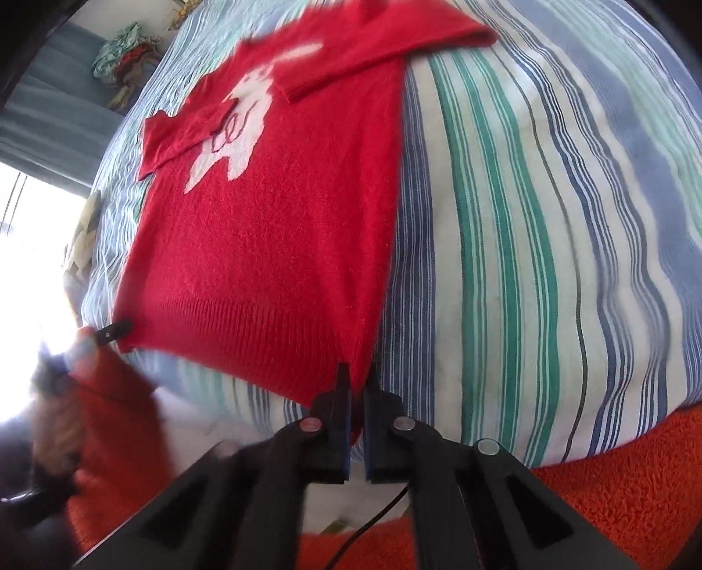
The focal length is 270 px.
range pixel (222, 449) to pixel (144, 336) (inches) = 8.6
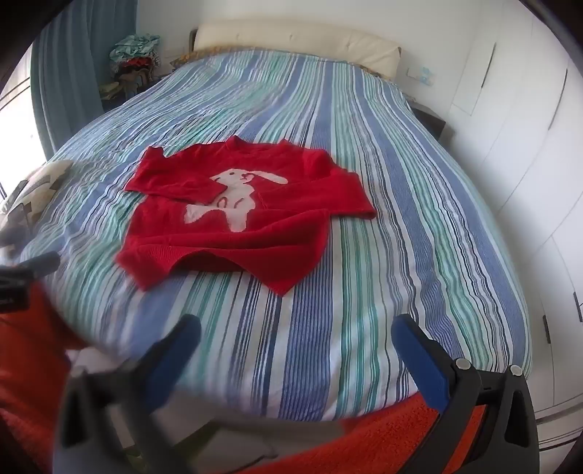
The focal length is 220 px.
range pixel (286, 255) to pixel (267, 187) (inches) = 6.4
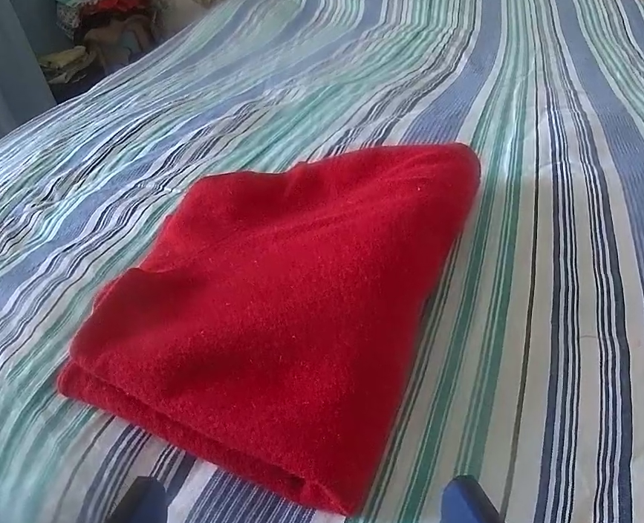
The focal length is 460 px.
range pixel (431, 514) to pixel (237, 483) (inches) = 3.3
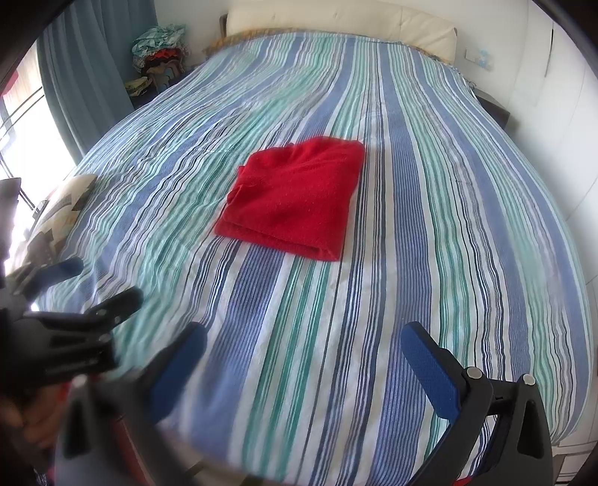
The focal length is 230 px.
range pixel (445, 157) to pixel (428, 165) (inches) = 3.1
